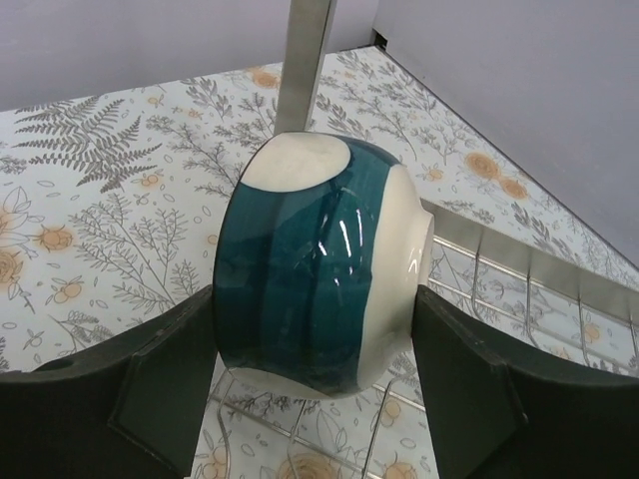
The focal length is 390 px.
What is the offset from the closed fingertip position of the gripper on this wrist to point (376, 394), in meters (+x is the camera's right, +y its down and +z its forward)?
(0.038, 0.079, 0.104)

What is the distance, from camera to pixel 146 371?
8.3cm

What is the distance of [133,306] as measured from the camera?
0.836 feet

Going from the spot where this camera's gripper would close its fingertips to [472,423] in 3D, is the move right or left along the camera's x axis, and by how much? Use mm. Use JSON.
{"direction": "right", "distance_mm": 36}

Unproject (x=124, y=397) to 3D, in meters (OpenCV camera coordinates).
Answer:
(-0.037, 0.029, 0.074)

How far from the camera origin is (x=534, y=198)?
0.410 metres

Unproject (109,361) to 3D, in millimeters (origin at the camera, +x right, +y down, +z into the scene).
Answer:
(-41, 23, 76)

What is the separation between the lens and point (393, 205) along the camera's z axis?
131 millimetres

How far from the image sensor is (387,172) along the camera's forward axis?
137 millimetres

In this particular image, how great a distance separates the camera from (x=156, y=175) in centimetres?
32.3

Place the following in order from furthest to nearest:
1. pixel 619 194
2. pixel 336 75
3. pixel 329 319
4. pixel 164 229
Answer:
pixel 336 75 → pixel 619 194 → pixel 164 229 → pixel 329 319

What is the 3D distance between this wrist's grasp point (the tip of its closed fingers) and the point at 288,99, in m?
0.126

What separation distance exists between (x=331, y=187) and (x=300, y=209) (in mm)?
13

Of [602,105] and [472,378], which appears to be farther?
[602,105]

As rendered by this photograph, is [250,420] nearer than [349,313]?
No

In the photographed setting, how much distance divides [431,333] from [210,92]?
0.369m

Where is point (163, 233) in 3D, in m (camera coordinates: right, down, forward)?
(-0.117, -0.008, 0.292)

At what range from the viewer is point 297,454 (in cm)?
22.4

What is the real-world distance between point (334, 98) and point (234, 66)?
0.140m

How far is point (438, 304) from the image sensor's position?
0.120 metres

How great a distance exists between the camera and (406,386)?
0.260 m

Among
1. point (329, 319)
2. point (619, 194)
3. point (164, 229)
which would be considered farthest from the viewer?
point (619, 194)

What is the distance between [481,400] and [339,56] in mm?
500

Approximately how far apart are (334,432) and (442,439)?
141mm

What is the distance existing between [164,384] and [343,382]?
0.200 ft

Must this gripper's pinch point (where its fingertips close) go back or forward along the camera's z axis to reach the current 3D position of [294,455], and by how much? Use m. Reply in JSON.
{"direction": "forward", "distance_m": 0.074}

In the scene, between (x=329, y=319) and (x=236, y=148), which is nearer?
(x=329, y=319)
